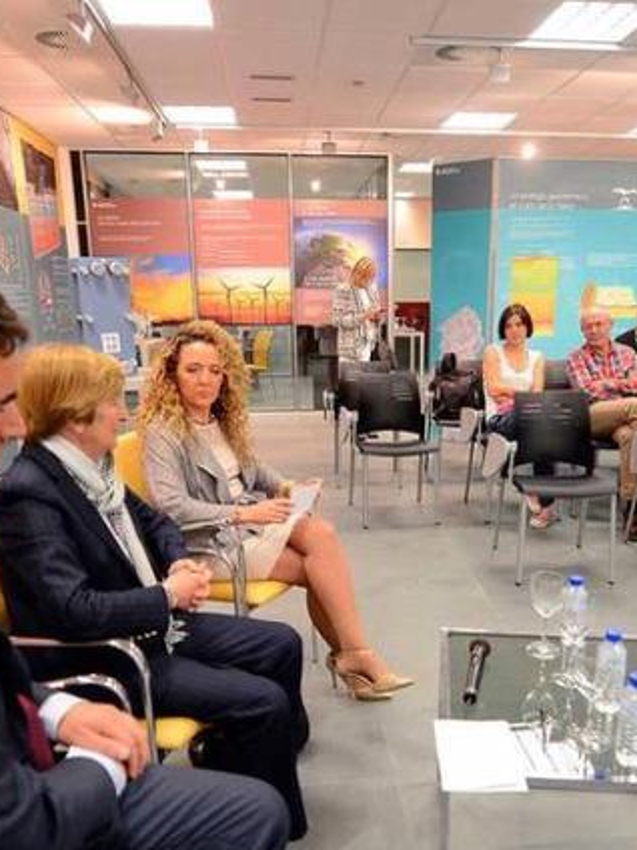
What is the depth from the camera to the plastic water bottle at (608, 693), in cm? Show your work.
Edges: (614, 630), (598, 773)
Actual span parallel to the image plane ≈ 33.1 cm
Span in the image = sqrt((614 - 598)^2 + (773 - 630)^2) = 144 px
Focal length ≈ 790 px
Depth = focal length * actual span / span in the image = 790 * 33.1 / 144 = 181.6 cm
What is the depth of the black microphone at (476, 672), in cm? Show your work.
Edges: (482, 638), (465, 705)
Actual span parallel to the image plane ≈ 18.4 cm
Span in the image = sqrt((482 - 465)^2 + (705 - 638)^2) = 69 px
Depth = focal length * actual span / span in the image = 790 * 18.4 / 69 = 210.7 cm
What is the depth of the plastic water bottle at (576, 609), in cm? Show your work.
Edges: (576, 574), (573, 644)
Actual span parallel to the image plane ≈ 18.4 cm
Span in the image = sqrt((576 - 573)^2 + (644 - 574)^2) = 70 px
Depth = focal length * actual span / span in the image = 790 * 18.4 / 70 = 207.7 cm
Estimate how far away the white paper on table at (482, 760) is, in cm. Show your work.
Edges: (436, 758), (527, 758)
Actual span parallel to the image plane ≈ 19.1 cm
Span in the image = 527 - 436 = 91 px
Depth = focal length * actual span / span in the image = 790 * 19.1 / 91 = 165.8 cm
